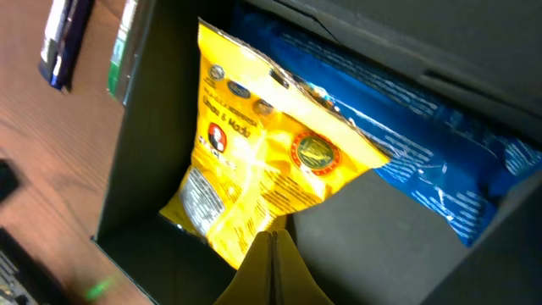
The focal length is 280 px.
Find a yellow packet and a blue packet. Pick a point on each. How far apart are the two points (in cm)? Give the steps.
Yellow packet: pixel (281, 152), depth: about 15.4 cm
Blue packet: pixel (458, 164), depth: about 12.0 cm
Gap across the image: about 7.6 cm
Depth gap = 15.4 - 12.0 = 3.4 cm
Straight-line distance = sqrt(gap across the image^2 + depth gap^2) = sqrt(7.6^2 + 3.4^2) = 8.3 cm
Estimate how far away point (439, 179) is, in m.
0.12
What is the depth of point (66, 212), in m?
0.35
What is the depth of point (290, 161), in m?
0.15
